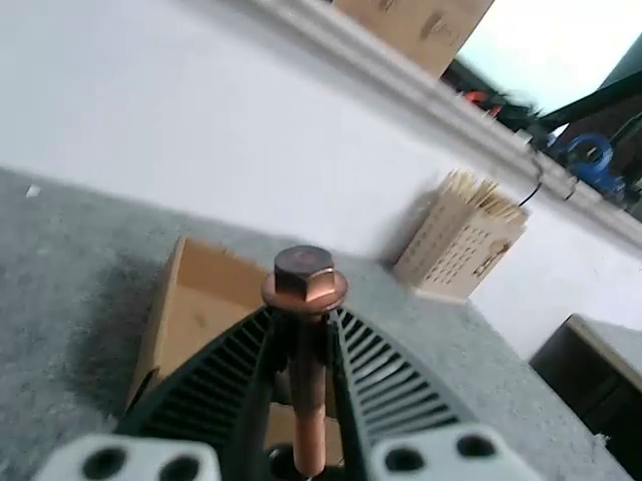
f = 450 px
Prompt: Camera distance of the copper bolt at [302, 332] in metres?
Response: The camera is separated from the copper bolt at [302, 332] by 0.119 m.

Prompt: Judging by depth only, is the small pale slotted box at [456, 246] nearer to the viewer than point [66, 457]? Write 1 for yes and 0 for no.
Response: 0

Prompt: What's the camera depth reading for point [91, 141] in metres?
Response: The depth of point [91, 141] is 0.434 m.

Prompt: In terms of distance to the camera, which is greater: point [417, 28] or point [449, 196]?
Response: Of point [417, 28] and point [449, 196], the more distant from the viewpoint is point [449, 196].

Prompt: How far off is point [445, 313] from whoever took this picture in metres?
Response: Looking through the camera, point [445, 313] is about 0.687 m away.

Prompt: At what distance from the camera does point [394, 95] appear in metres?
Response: In this image, the depth of point [394, 95] is roughly 0.554 m.

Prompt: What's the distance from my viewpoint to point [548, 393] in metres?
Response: The camera's distance to point [548, 393] comes out to 0.641 m.

